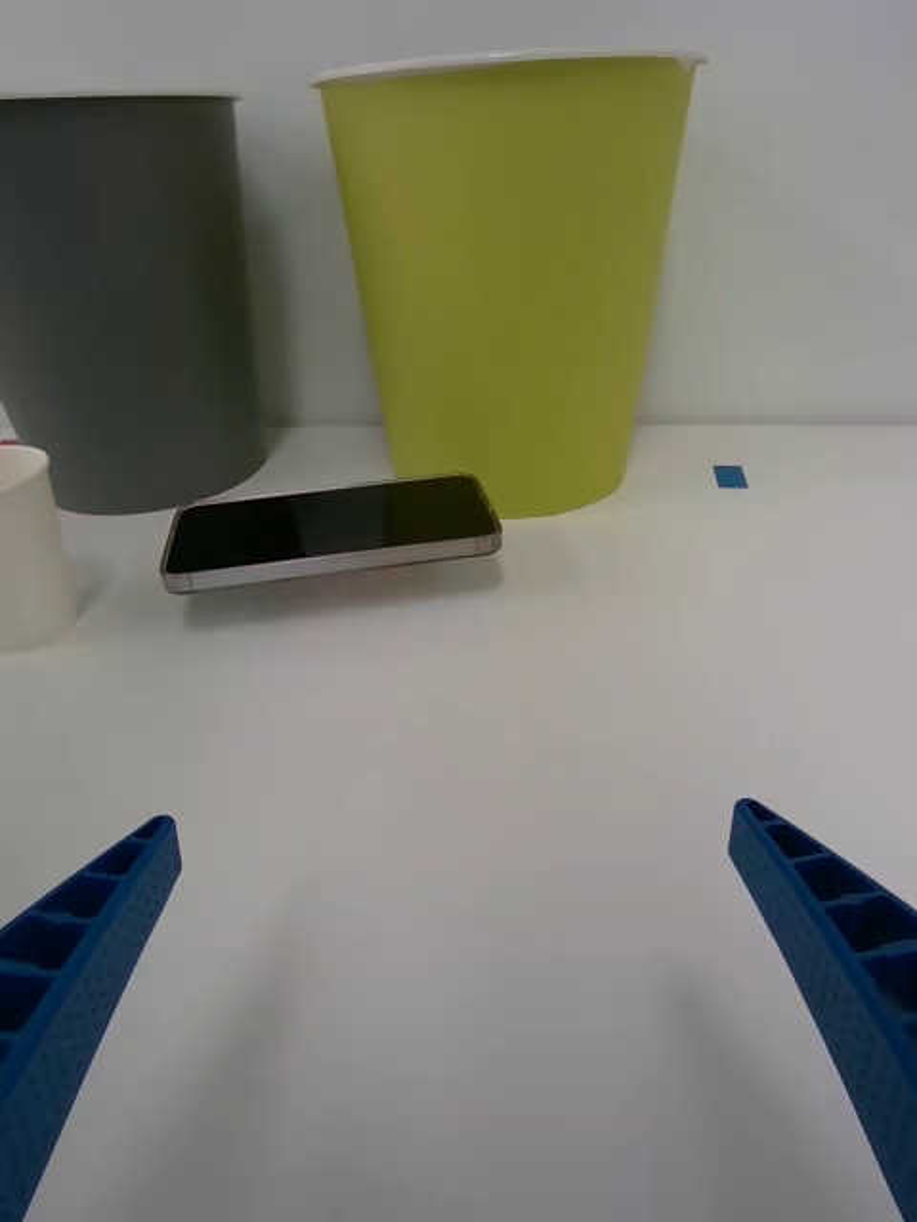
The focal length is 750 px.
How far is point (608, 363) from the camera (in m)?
0.417
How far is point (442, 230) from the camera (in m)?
0.363
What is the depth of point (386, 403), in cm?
46.7
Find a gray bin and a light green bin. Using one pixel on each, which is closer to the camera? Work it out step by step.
Gray bin: pixel (119, 304), depth: about 41.8 cm
Light green bin: pixel (507, 289), depth: about 37.6 cm
Compare the depths: 37.6 < 41.8
Closer: light green bin
